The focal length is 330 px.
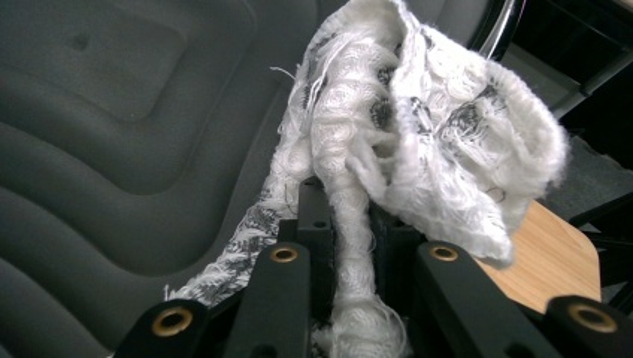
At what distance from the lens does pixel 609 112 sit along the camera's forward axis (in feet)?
5.36

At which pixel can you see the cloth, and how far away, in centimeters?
(418, 142), 8.4 centimeters

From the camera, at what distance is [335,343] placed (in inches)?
3.02

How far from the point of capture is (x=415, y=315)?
2.96 inches

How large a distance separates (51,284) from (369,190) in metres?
0.22

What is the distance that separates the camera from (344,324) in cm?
7.8

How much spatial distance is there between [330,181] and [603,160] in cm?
238.7

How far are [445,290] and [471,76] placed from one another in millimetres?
67

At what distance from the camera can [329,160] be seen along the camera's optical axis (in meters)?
0.09

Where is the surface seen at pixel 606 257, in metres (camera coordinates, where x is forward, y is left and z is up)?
(1.076, -0.971, -0.263)

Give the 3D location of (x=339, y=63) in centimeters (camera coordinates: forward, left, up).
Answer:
(10.5, -0.8, 3.8)

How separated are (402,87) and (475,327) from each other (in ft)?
0.21

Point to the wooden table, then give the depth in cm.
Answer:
(557, 261), 35.8 cm

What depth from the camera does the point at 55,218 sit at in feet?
0.72

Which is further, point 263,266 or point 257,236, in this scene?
point 257,236

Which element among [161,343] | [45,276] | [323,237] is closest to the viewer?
[161,343]

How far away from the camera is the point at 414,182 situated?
8.3 cm

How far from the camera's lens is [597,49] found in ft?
4.03

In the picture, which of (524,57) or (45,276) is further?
(524,57)
